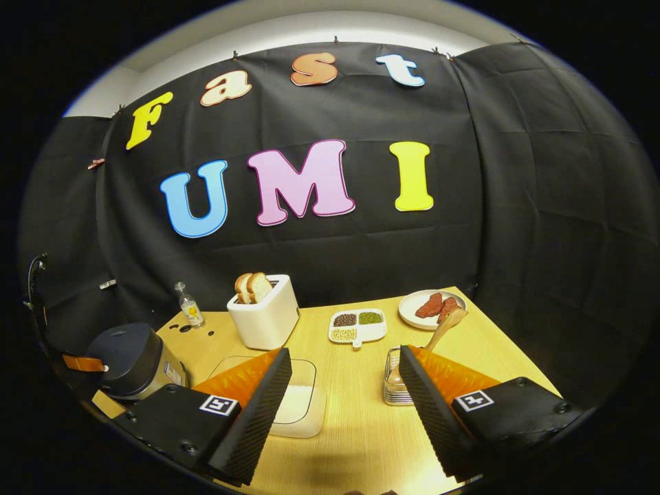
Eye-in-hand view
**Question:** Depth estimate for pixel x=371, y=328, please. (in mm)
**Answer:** 543 mm

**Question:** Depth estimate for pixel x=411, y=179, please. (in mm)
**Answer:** 764 mm

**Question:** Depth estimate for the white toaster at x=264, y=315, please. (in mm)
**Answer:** 489 mm

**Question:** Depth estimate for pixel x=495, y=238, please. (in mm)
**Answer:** 779 mm

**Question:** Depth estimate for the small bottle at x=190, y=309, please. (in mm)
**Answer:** 628 mm

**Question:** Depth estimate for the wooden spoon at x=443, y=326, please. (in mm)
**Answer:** 274 mm

